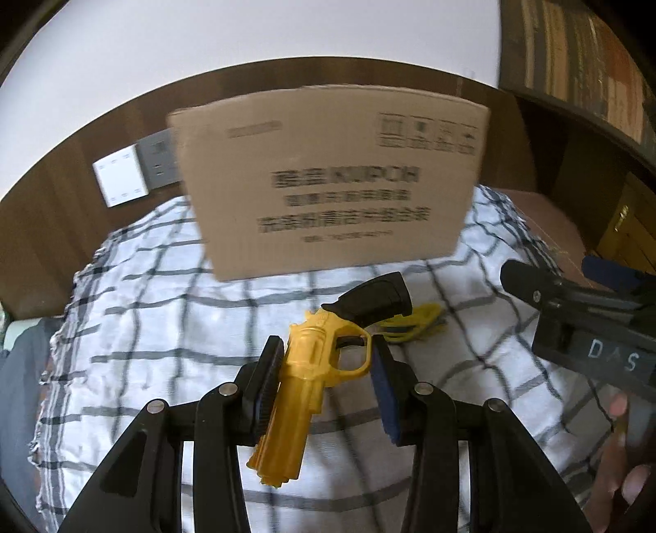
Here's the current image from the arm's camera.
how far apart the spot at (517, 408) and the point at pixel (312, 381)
14.9 centimetres
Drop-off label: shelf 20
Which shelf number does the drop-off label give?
The label gives shelf 20.
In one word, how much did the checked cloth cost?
Unknown
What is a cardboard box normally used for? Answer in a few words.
Storing or shipping things.
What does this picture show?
A gripper is around a yellow toy revolver with a black handle, above a checked cloth with a cardboard box standing behind it.
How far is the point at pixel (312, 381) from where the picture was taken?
9.7 centimetres
